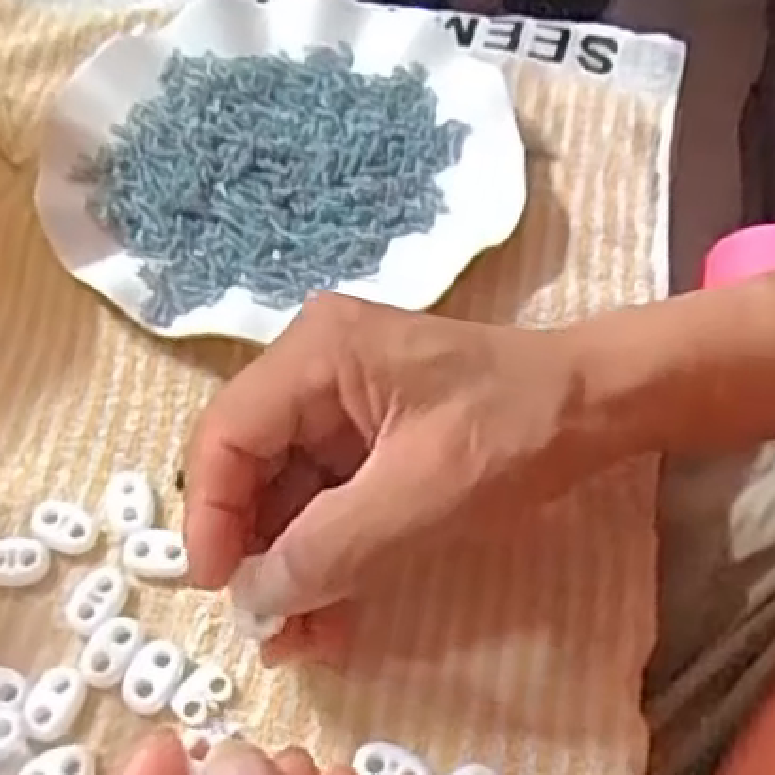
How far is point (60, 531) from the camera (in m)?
0.37
